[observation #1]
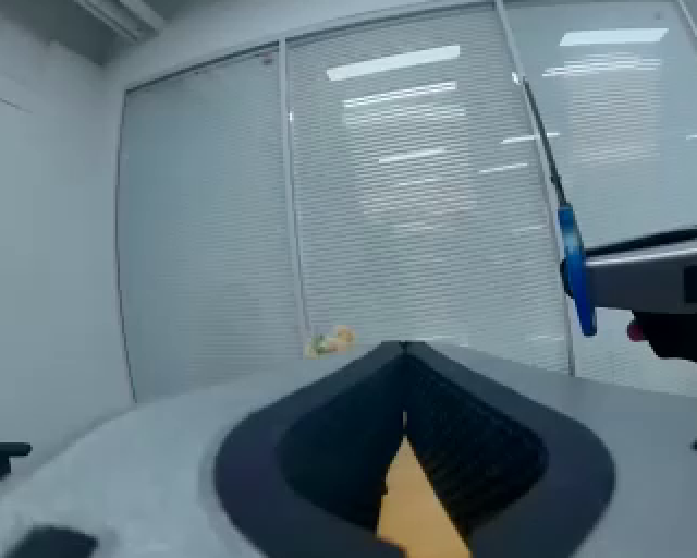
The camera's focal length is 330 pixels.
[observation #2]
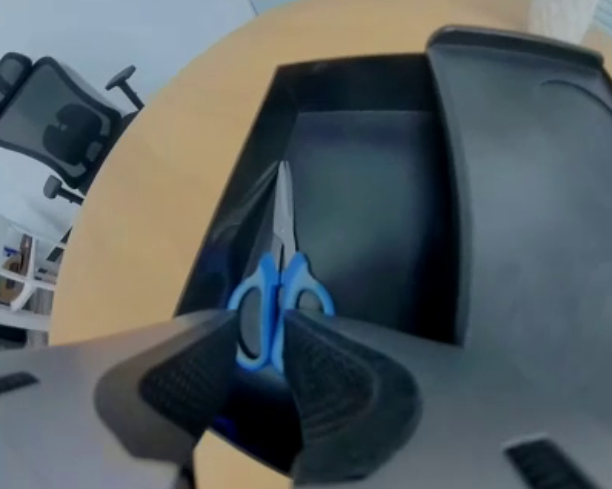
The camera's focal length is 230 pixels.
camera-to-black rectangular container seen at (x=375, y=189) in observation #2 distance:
0.5 ft
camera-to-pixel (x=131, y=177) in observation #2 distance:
0.8 ft
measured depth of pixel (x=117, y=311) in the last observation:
0.6 ft
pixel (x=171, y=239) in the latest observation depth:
0.6 ft
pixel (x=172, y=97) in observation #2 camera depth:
0.9 ft
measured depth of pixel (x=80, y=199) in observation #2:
2.3 ft
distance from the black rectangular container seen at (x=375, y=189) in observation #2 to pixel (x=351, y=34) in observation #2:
0.8 ft
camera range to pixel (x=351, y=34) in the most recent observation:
0.7 ft
